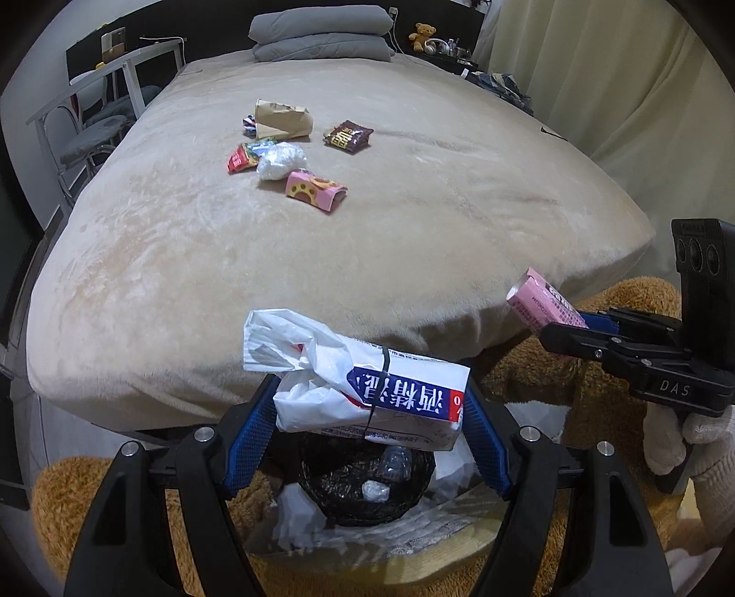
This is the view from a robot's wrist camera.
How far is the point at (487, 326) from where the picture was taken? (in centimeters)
It's about 31.9 cm away.

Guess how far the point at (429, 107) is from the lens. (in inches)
That's 21.5 in.

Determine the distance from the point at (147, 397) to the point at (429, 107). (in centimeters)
They're about 74.6 cm apart.

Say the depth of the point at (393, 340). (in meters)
About 0.257 m.

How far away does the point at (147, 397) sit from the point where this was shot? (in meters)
About 0.180 m from the camera.

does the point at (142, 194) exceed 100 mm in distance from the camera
Yes

